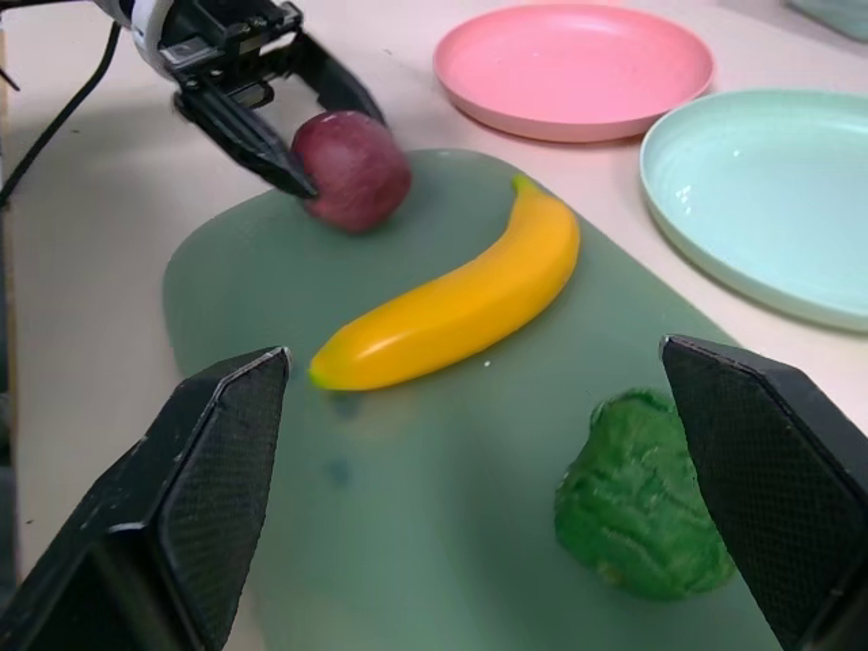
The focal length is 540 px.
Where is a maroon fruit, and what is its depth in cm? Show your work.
Location: (354, 162)
Edges: (339, 111), (367, 228)
Apparent size = sqrt((367 - 339)^2 + (228 - 111)^2) = 120 px
Physical size ≈ 5.6 cm
Distance = focal length * physical size / apparent size = 540 * 5.6 / 120 = 25.2 cm
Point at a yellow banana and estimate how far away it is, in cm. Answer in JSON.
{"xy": [448, 319], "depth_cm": 20.4}
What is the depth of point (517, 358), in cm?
22.5
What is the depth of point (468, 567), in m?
0.169
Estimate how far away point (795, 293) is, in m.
0.230
